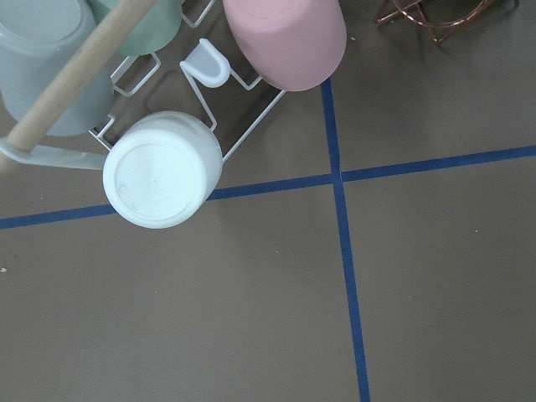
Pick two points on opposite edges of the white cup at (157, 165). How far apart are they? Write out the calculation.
Actual size: about 5.8 cm
Edge pixels: (122, 135), (202, 203)
Apparent size = sqrt((202 - 122)^2 + (203 - 135)^2) = 105 px
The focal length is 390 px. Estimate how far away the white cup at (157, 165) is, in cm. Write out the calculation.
Distance from the camera = focal length * actual size / apparent size = 390 * 5.8 / 105 = 21.5 cm
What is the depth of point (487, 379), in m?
0.383
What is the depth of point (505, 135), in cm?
36.5
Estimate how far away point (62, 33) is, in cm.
22.9
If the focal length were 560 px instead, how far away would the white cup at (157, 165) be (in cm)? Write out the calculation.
Distance from the camera = focal length * actual size / apparent size = 560 * 5.8 / 105 = 30.9 cm
